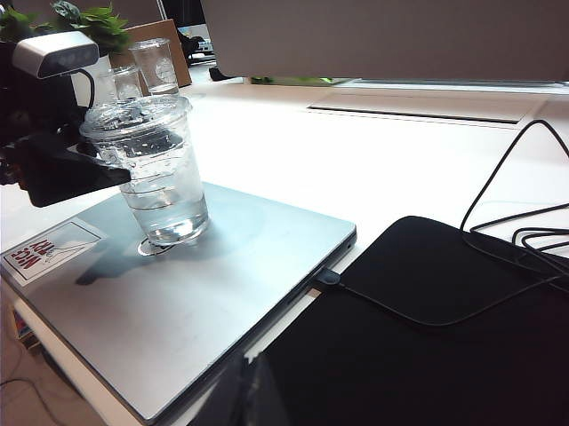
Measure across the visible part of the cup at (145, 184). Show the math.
Physical span ≈ 13.7 cm
Opposite edges: (131, 99), (156, 244)
Apparent span = √((156 − 131)² + (244 − 99)²) = 147 px
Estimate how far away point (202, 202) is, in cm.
39.7
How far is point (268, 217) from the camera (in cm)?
40.3
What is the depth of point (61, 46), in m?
0.329
